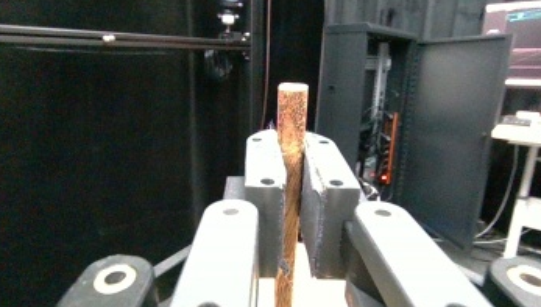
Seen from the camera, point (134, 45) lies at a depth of 41 inches.
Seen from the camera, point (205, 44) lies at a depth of 50 inches.
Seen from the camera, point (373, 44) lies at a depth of 75 inches.
